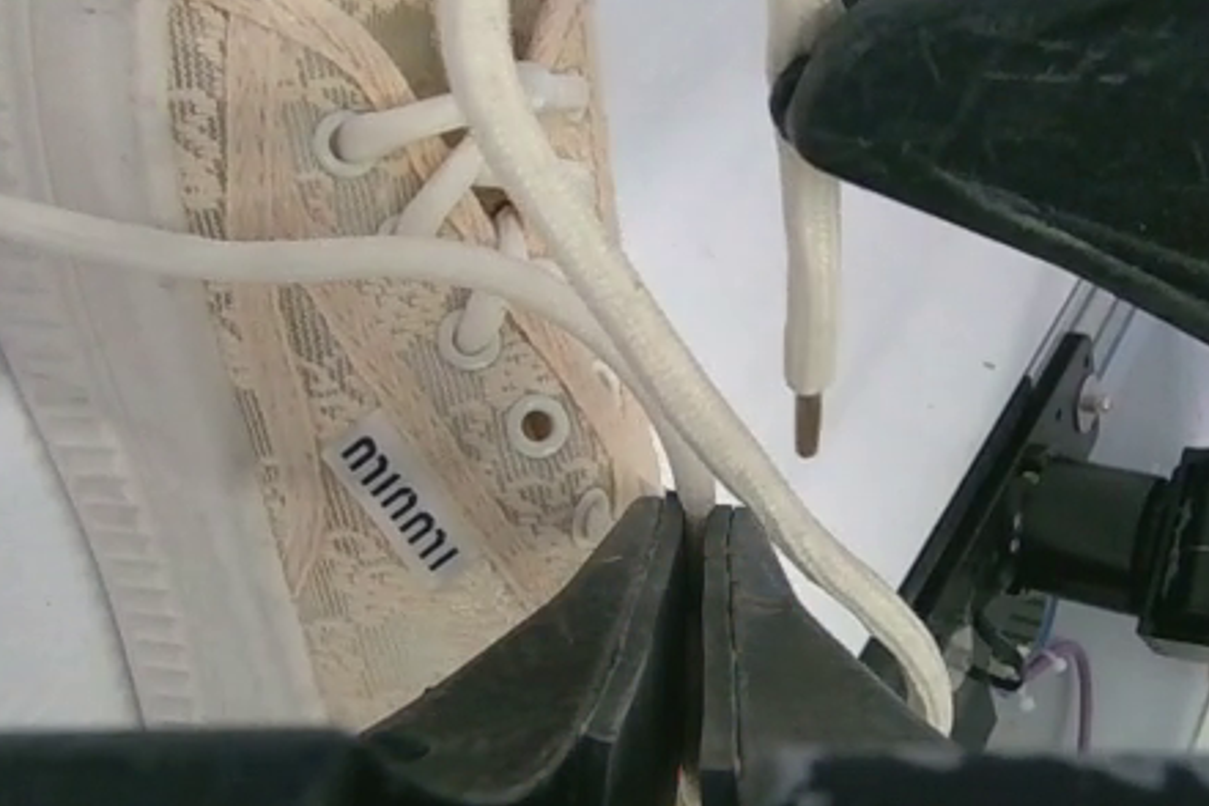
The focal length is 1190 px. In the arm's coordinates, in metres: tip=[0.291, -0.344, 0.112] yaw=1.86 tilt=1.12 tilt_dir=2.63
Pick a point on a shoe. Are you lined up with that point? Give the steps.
Shoe: at (360, 267)
Where the gripper would land, going straight down: (473, 468)
Error right in the image ≈ -0.012 m
Error up in the image ≈ 0.030 m
Image right, in the arm's axes = (cos(yaw), sin(yaw)) = (cos(1.86), sin(1.86)) = (-0.285, 0.958)
Image up, in the arm's axes = (-sin(yaw), cos(yaw)) = (-0.958, -0.285)
Move = error right * image right + error up * image up = -0.012 * (-0.285, 0.958) + 0.030 * (-0.958, -0.285) = (-0.025, -0.020) m
Goal = tip + move = (0.291, -0.344) + (-0.025, -0.020) = (0.266, -0.364) m
Length of the move = sqrt((-0.025)^2 + (-0.020)^2) = 0.032 m
Lined up (within 0.02 m)? 0.032 >= 0.02, so no
